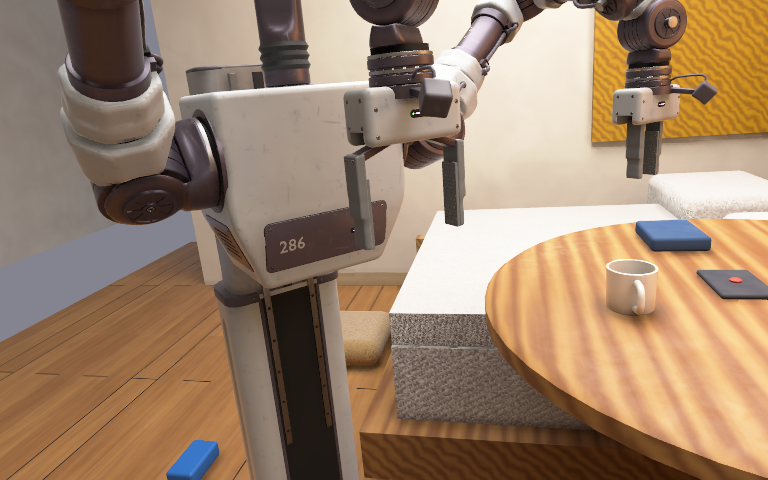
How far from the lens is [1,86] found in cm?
461.0

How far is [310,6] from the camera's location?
2.973 meters

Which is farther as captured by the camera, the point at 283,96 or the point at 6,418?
the point at 6,418

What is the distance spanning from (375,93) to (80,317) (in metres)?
3.470

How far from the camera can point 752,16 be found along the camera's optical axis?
2.511m

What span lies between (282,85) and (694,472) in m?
0.672

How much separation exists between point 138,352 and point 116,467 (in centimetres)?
96.2

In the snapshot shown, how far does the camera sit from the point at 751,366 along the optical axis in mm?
699

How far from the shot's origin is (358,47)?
9.788ft

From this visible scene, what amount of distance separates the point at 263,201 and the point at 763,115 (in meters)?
2.925

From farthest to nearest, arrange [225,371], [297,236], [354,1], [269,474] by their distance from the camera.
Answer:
[225,371], [269,474], [297,236], [354,1]

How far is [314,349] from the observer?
3.074ft

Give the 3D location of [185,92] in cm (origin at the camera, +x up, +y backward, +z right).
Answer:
(93.4, -328.6, -125.7)

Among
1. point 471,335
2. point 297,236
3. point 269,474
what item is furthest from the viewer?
point 471,335

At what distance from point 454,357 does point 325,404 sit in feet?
1.860

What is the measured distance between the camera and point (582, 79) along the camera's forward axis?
2.788 meters

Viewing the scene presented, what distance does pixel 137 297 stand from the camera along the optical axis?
355.2 centimetres

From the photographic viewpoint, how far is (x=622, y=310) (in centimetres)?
87.2

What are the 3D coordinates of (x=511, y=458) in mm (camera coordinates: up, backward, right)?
(-599, -1421, 349)

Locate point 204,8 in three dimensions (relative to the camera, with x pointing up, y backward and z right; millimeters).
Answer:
(1385, -3105, -1074)

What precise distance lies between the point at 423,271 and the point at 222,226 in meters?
1.152

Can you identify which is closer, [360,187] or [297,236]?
[360,187]

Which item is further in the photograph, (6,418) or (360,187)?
(6,418)
